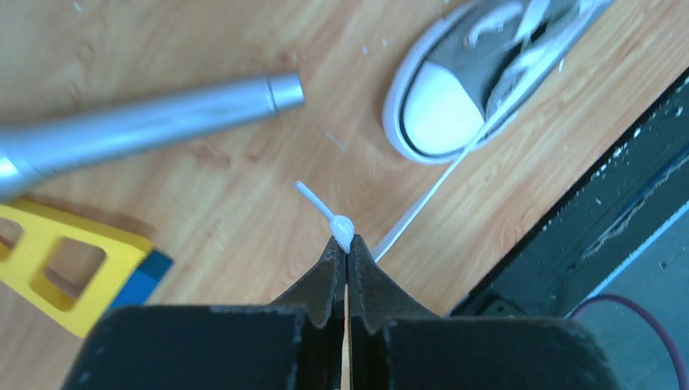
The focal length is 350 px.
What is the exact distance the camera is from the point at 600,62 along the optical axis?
29.2cm

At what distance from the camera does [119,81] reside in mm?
236

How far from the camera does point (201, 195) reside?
27.8cm

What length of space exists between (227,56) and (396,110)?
0.401 feet

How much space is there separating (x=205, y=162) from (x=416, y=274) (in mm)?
218

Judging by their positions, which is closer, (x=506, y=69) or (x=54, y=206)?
(x=506, y=69)

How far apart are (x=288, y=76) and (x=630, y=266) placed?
16.65 inches

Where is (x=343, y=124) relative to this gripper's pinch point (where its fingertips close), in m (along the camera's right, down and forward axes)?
(-0.004, -0.075, 0.125)

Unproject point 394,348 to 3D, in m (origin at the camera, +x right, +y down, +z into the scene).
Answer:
(0.004, 0.014, 0.033)

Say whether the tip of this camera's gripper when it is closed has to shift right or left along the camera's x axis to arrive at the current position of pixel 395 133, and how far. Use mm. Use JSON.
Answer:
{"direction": "right", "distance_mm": 33}

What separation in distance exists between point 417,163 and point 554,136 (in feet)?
0.424

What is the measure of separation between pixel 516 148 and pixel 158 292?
1.115 ft

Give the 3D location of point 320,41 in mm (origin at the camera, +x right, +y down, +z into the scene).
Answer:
(-21, -112, 248)

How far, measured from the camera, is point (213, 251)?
0.980 feet

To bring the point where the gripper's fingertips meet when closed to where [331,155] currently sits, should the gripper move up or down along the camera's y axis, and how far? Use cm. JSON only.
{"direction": "up", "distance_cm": 5.2}

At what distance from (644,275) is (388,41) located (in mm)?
402

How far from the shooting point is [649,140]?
332 mm

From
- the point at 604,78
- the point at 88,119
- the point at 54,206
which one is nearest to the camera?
the point at 88,119

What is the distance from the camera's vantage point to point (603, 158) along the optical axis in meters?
0.334

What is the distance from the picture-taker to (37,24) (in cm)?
21.6

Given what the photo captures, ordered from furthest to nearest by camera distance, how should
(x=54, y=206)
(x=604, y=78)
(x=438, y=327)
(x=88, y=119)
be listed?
(x=604, y=78) > (x=54, y=206) > (x=88, y=119) > (x=438, y=327)

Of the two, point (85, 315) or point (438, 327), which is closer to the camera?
point (438, 327)

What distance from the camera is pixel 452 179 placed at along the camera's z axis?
0.311 meters

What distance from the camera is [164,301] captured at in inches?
12.20

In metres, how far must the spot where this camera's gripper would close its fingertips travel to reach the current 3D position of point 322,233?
0.164

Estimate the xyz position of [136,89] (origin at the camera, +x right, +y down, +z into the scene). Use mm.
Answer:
(-148, -75, 240)

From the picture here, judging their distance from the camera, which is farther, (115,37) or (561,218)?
(561,218)
